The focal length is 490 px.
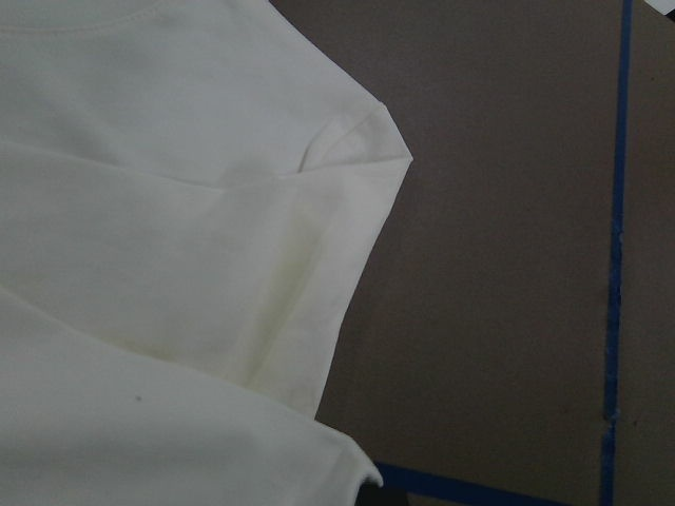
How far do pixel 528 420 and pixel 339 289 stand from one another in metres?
0.127

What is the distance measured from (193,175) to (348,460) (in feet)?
0.443

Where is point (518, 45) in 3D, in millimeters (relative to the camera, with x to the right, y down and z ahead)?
(121, -139, 329)

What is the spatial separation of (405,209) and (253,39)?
0.116 metres

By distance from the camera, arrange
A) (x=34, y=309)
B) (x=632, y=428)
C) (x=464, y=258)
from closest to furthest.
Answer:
(x=34, y=309), (x=464, y=258), (x=632, y=428)

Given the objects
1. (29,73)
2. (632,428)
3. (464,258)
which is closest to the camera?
(29,73)

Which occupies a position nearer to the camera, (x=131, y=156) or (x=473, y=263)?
(x=131, y=156)

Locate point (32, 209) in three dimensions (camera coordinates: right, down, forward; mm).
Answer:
(-118, -16, 187)

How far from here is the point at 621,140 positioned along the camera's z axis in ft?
1.148

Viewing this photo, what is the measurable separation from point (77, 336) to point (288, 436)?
8.6 centimetres

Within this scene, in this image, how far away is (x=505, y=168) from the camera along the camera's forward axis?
297 millimetres

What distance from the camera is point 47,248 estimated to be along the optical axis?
0.186 m

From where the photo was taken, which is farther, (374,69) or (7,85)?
(374,69)

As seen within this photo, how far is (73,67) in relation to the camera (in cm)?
20.7

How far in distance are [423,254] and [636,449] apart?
0.176 m

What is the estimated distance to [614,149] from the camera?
0.345 metres

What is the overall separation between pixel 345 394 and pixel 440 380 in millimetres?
52

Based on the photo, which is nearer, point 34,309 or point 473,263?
point 34,309

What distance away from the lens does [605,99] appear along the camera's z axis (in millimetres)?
354

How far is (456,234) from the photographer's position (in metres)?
0.269

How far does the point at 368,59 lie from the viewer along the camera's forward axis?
27.4 cm

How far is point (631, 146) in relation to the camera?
1.160 feet

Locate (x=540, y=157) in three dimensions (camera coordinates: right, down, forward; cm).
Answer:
(12.9, -6.0, 31.2)
